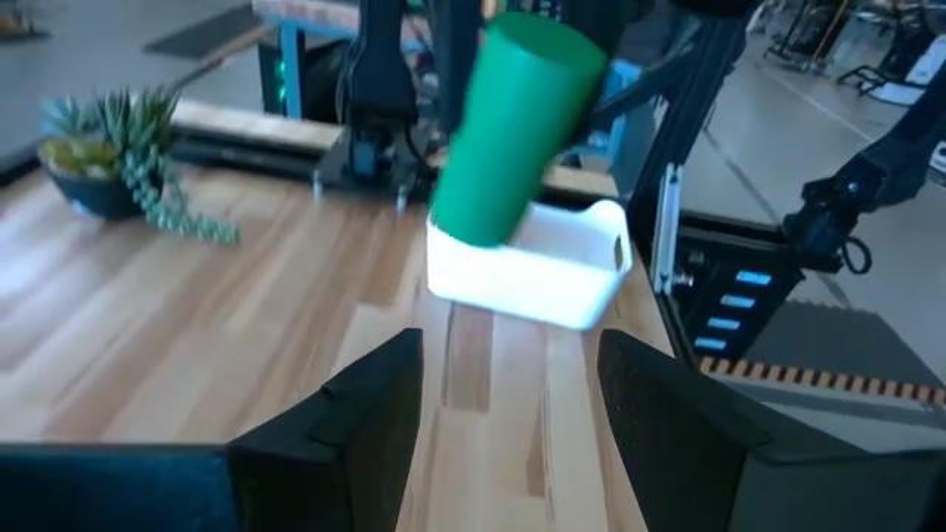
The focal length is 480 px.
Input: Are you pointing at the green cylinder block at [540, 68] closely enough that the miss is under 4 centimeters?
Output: No
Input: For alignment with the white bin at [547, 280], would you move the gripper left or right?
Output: right
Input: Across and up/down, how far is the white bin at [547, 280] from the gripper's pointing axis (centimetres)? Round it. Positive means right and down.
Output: (6, 11)
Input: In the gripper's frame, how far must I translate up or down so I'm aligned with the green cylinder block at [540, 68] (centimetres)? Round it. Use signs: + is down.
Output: -6
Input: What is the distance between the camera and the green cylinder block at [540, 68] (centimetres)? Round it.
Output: 11
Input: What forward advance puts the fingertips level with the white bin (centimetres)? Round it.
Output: 32
